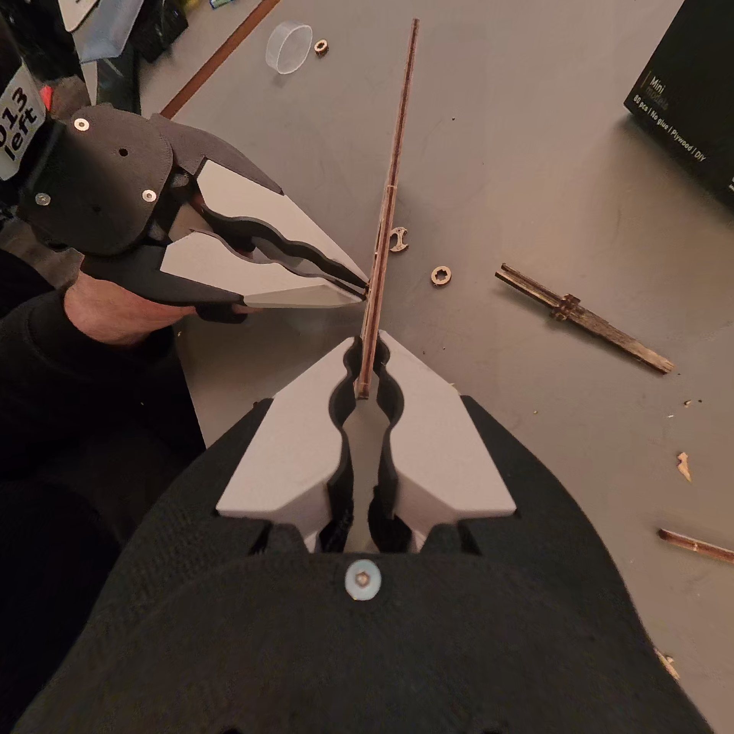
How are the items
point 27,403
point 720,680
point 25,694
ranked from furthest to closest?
point 27,403 → point 25,694 → point 720,680

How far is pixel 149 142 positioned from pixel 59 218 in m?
0.054

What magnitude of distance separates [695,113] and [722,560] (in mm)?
195

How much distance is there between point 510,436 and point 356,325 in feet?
0.481

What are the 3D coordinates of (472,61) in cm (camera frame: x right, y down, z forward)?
(7.4, -21.6, 21.8)

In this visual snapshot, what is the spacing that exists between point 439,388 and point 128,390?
31.4 cm

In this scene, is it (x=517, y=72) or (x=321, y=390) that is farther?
(x=517, y=72)

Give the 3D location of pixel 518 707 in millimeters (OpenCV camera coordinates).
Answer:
(19, 42, 38)

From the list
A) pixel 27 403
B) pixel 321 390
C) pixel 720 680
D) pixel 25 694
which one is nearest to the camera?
pixel 321 390

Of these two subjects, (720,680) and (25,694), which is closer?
(720,680)

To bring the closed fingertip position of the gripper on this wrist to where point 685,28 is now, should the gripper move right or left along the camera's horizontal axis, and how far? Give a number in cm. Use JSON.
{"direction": "right", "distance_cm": 13.6}

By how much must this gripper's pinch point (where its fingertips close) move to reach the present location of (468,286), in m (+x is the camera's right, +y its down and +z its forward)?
(0.062, -0.034, 0.036)

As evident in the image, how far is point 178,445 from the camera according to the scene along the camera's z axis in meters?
0.271

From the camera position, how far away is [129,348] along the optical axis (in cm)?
25.2

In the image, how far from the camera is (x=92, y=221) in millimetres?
143

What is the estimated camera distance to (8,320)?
8.83 inches

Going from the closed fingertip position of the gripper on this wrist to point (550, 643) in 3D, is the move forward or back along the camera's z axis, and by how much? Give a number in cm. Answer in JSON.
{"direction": "back", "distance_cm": 10.9}

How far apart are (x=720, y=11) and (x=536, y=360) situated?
0.493ft

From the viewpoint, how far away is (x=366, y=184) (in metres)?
0.233

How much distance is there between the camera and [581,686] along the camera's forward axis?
4.0cm

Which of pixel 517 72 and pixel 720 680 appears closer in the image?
pixel 720 680

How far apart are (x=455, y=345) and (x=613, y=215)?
0.107 meters

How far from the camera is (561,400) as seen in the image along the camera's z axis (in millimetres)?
159

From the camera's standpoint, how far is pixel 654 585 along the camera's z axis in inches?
5.23

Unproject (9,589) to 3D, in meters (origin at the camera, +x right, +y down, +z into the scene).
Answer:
(-0.236, 0.147, 0.203)

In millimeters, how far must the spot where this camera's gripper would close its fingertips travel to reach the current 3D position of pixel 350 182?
154

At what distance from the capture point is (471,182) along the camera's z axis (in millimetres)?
201
